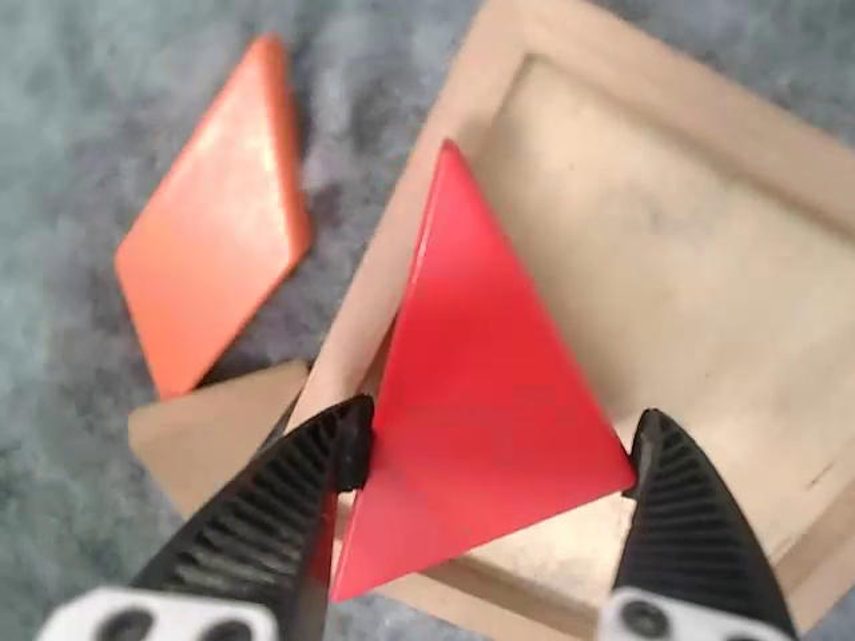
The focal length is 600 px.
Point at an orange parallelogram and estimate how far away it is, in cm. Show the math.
Location: (214, 254)
Opposite edges: (163, 180), (294, 266)
Size in pixels = sqrt((294 - 163)^2 + (266 - 180)^2) = 157 px
True size ≈ 2.7 cm
Distance = focal length * true size / size in pixels = 600 * 2.7 / 157 = 10.3 cm
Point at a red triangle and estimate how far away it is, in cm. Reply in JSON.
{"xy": [468, 361], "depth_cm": 10.3}
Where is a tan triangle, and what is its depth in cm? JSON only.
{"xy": [214, 434], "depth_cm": 13.1}
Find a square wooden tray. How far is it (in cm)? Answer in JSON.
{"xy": [748, 120], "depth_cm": 10.4}
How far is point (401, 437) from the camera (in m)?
0.109
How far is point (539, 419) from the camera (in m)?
0.107
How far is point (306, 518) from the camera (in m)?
0.089
